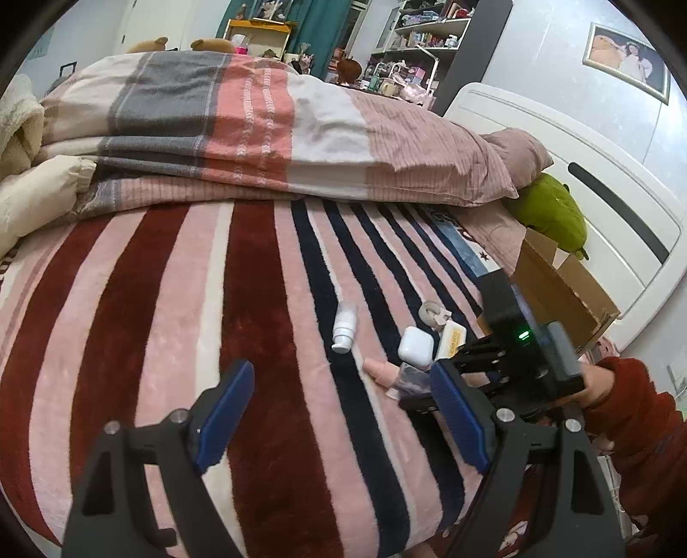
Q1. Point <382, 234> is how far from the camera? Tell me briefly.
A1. About 0.509 m from the camera.

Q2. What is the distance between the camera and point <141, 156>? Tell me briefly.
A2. Looks like 0.296 m.

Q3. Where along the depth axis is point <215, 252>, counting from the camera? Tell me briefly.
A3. Close to 0.319 m.

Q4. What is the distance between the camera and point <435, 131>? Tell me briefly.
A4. The camera is 0.554 m from point <435, 131>.

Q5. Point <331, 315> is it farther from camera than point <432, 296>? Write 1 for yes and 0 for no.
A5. 0

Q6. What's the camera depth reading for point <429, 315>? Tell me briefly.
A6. The camera is 0.354 m from point <429, 315>.

